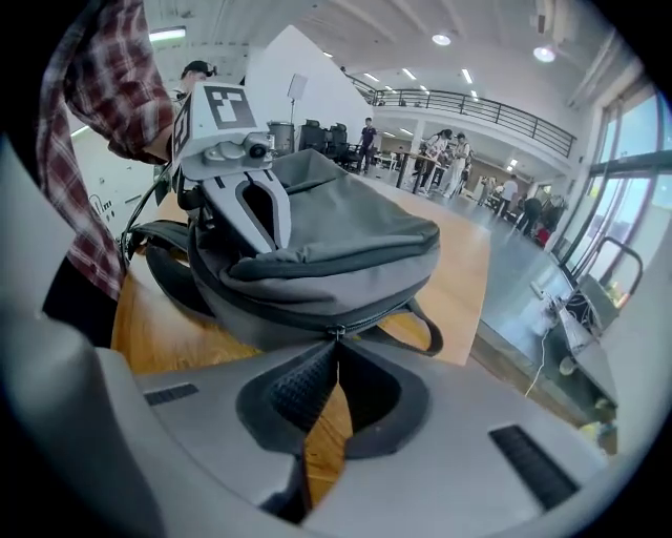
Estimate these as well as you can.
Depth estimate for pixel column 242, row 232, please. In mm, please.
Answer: 127 millimetres
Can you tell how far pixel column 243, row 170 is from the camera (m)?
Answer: 0.139 metres
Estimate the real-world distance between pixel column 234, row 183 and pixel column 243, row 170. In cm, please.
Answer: 2.1 centimetres
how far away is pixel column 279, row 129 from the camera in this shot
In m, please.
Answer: 2.469 metres
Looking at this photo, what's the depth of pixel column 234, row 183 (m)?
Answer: 0.131 metres
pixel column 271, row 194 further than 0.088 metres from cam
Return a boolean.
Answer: true
